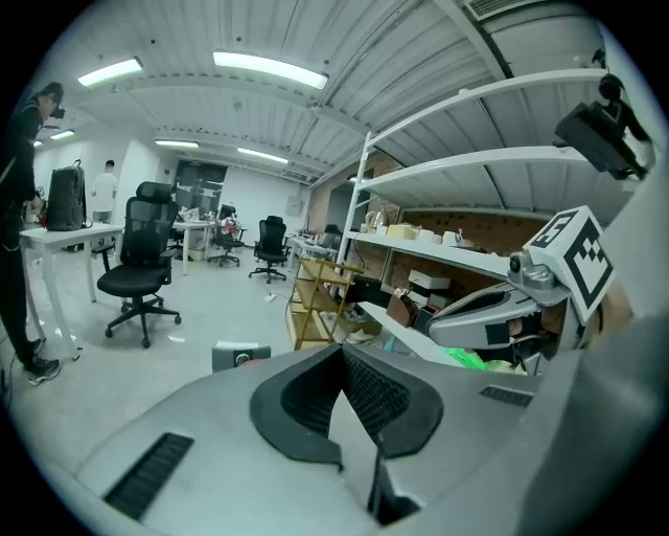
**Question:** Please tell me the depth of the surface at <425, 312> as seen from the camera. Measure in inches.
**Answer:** 27.6 inches.

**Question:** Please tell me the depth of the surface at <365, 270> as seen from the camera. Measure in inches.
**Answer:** 84.5 inches.

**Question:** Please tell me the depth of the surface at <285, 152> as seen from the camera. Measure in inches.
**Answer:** 135.4 inches.

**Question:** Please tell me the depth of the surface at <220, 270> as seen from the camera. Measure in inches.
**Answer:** 96.6 inches.

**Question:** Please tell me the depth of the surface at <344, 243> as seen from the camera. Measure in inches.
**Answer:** 54.2 inches.

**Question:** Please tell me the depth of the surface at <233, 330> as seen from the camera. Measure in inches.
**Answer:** 47.7 inches.

